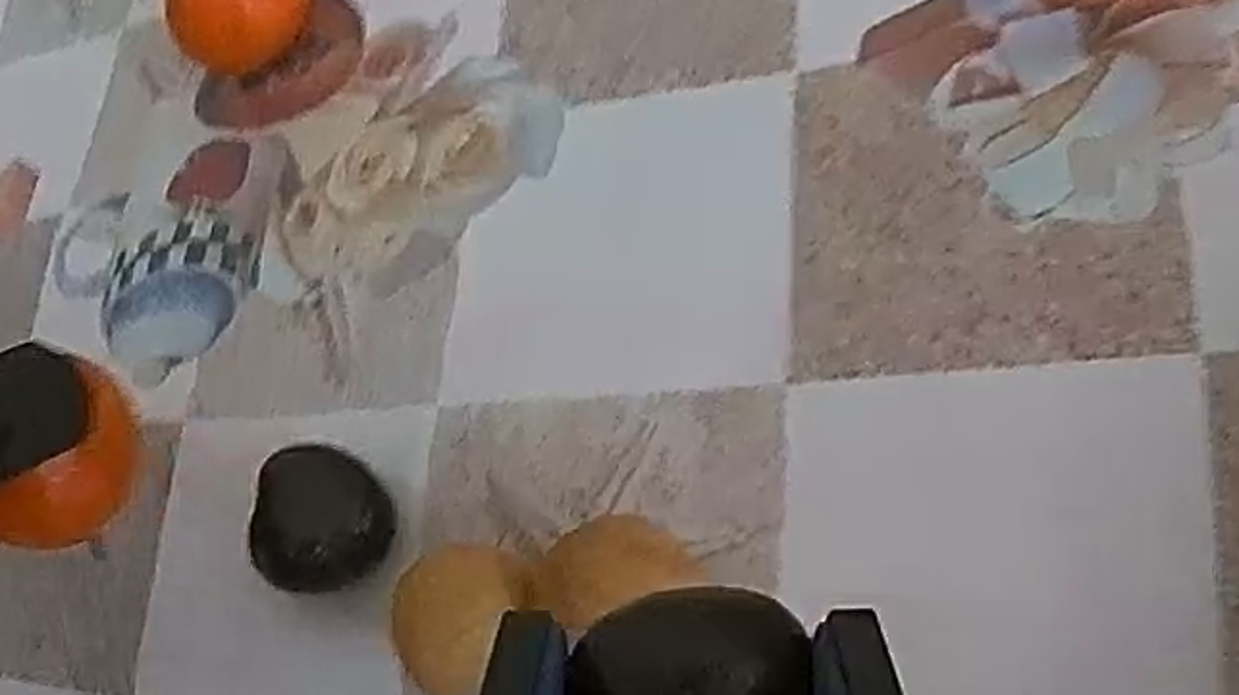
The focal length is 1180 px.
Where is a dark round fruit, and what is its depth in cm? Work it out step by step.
Position in the image: (320, 511)
Edge pixels: (321, 445), (321, 592)
Size in the image = 592 - 445 = 147 px
Physical size ≈ 2.6 cm
Distance from the camera = focal length * physical size / size in the image = 1180 * 2.6 / 147 = 20.9 cm
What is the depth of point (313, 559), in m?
0.194
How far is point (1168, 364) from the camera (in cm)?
17.0
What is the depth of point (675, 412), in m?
0.199
